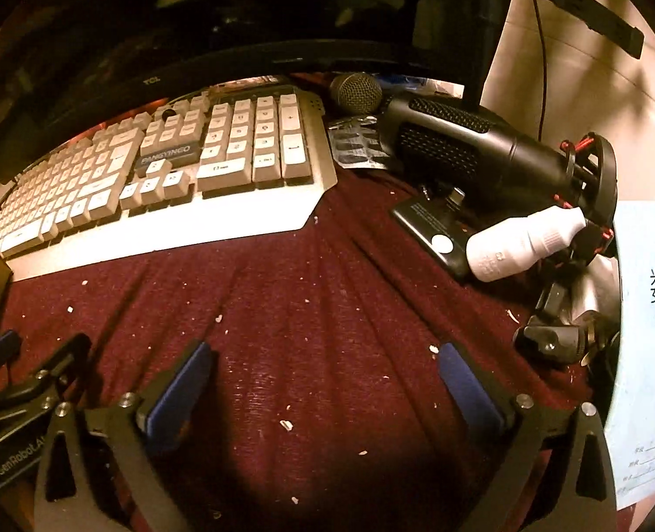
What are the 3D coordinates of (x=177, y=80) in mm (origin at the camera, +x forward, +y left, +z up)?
(185, 146, 181)

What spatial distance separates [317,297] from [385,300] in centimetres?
3.2

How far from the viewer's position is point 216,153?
0.16m

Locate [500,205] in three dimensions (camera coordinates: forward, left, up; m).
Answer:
(0.123, -0.095, 0.033)

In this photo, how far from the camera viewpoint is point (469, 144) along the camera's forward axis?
11.9 centimetres

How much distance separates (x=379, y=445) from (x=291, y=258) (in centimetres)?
10.0

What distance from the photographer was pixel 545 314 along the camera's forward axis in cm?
9.6

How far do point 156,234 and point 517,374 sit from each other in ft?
0.71

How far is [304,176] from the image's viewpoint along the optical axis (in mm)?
167

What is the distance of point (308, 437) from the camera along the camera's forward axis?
9.0cm

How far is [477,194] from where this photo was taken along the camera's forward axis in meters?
0.13

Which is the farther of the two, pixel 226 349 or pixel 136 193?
pixel 136 193

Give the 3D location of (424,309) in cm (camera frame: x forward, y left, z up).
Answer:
(11.9, -4.5, -2.0)

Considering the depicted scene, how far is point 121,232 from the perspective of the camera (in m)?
0.15

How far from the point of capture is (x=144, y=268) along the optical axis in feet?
0.45

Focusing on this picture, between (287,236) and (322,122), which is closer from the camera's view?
(287,236)

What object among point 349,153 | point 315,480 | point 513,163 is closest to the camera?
point 315,480

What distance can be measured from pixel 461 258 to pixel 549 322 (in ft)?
0.19

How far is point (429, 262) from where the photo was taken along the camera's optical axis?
13.0 centimetres

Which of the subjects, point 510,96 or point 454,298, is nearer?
point 454,298

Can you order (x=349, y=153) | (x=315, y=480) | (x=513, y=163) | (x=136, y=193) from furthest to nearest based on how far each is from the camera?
(x=349, y=153) > (x=136, y=193) > (x=513, y=163) > (x=315, y=480)

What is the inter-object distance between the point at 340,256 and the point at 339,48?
20.7 centimetres

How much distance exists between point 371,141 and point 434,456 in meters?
0.21
